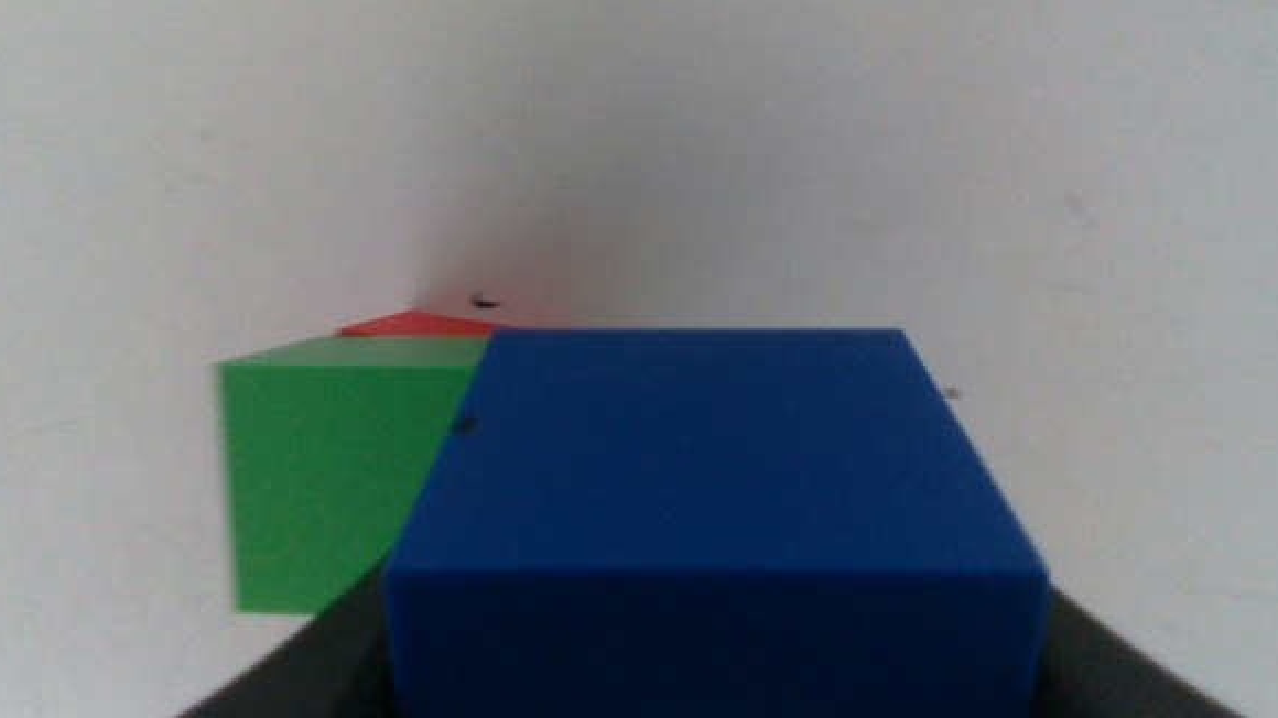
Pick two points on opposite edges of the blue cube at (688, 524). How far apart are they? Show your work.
Physical size: about 5.1 cm
Edge pixels: (406, 524), (1019, 524)
Size in pixels = 1019 - 406 = 613 px
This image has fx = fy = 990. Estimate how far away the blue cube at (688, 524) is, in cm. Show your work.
Depth = focal length * physical size / size in pixels = 990 * 5.1 / 613 = 8.2 cm
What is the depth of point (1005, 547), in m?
0.080
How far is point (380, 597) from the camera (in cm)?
9.7
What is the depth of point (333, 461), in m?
0.177
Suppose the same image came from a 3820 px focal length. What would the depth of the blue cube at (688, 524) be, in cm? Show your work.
Depth = focal length * physical size / size in pixels = 3820 * 5.1 / 613 = 31.8 cm
